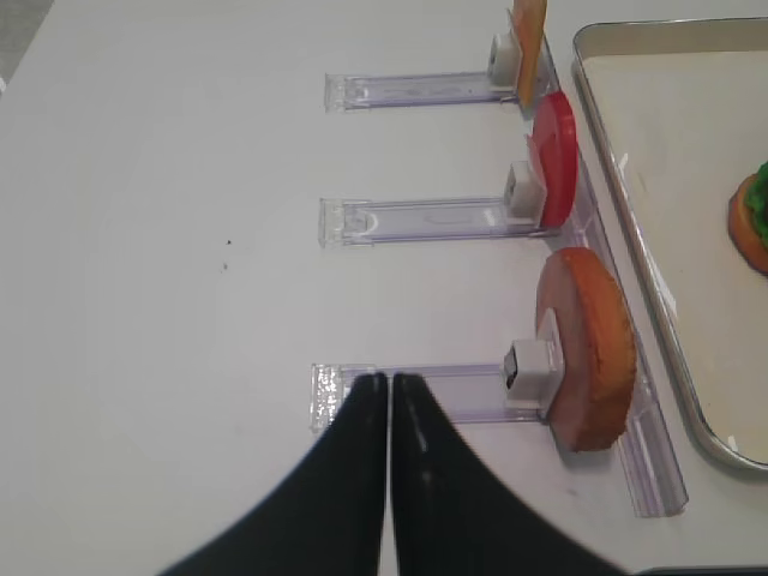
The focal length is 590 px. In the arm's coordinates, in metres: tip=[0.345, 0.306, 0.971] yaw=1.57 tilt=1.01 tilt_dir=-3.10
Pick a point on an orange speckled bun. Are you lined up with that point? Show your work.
Orange speckled bun: pixel (588, 348)
Where the gripper would land, going straight down: (417, 567)
Gap right in the image ≈ 0.079 m
Gap up in the image ≈ 0.069 m
Image right, in the arm's axes = (cos(yaw), sin(yaw)) = (cos(1.57), sin(1.57)) = (0.001, 1.000)
Image up, in the arm's axes = (-sin(yaw), cos(yaw)) = (-1.000, 0.001)
Move = gap right × image right + gap up × image up = 0.079 × (0.001, 1.000) + 0.069 × (-1.000, 0.001) = (-0.069, 0.079) m
Target = tip + move = (0.345, 0.306) + (-0.069, 0.079) = (0.276, 0.385) m
Distance to move = √((-0.069)² + 0.079²) = 0.105 m
Lined up (within 0.02 m)? 0.105 ≥ 0.02, so no
